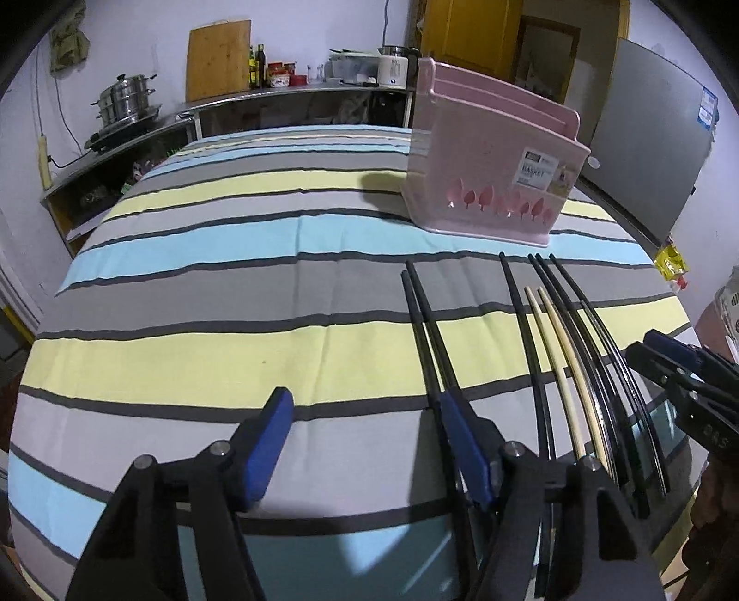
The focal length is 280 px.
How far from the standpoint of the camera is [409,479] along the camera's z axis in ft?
0.346

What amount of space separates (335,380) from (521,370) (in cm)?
10.4

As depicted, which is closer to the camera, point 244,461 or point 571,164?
point 244,461

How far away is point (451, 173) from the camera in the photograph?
184mm

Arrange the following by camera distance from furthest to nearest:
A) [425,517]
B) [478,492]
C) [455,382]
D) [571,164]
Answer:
[571,164] → [455,382] → [425,517] → [478,492]

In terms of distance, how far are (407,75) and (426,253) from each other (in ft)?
4.622

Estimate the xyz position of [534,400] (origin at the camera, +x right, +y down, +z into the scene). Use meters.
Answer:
(0.092, 0.045, 0.131)

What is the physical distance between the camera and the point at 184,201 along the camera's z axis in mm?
225

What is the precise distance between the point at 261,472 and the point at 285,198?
22.1cm

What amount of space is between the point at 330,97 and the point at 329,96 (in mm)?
12

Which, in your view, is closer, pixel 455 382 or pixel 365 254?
pixel 455 382

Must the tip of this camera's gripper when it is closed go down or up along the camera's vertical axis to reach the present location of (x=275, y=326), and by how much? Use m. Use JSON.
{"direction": "up", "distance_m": 0.030}

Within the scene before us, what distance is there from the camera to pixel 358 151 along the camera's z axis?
0.315 meters

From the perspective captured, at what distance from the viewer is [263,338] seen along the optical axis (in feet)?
0.467

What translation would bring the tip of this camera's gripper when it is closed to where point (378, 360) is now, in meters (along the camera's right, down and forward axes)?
(0.007, -0.014, 0.011)

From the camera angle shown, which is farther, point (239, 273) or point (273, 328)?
point (239, 273)

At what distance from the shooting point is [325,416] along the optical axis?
12.0 centimetres

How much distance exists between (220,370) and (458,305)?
141 mm

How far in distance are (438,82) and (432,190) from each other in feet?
0.305

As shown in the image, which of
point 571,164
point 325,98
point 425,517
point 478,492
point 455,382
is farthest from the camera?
point 325,98

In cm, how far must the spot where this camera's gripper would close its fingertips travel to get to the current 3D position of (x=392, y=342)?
3.1

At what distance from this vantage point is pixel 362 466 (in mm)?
108

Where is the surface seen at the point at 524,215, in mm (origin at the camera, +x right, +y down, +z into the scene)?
(138, -89, 209)

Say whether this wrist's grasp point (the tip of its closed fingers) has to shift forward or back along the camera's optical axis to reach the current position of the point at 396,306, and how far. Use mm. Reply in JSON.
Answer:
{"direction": "forward", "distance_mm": 33}

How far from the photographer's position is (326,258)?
0.184 meters

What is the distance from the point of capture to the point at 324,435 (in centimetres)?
11.5

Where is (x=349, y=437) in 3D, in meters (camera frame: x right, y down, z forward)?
(-0.007, 0.052, 0.116)
